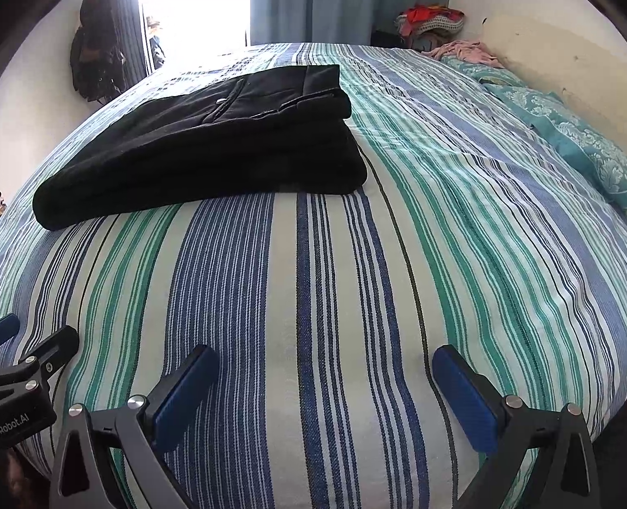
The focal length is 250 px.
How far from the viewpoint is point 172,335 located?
0.102 m

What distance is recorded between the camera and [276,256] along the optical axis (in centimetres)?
13.1

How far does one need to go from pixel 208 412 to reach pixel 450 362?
0.328 ft

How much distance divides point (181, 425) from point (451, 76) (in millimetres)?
1125

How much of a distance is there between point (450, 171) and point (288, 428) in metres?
0.232

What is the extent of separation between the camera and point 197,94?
225mm

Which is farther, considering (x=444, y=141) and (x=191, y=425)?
(x=444, y=141)

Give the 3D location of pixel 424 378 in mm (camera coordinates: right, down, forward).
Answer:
(47, 52, 91)

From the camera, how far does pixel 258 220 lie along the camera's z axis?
148 mm

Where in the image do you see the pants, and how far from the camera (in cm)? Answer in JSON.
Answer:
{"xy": [204, 143], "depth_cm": 13.9}

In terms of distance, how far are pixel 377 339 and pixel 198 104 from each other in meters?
0.252

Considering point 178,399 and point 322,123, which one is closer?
point 178,399

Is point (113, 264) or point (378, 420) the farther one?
point (113, 264)

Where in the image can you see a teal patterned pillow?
[584, 143]

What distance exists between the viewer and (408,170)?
0.192 m

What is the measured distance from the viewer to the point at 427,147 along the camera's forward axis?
0.794 ft

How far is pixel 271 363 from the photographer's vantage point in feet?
0.318

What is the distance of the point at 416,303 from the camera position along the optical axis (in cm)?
11.5

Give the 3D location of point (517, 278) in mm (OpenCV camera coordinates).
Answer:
(130, 12, 124)
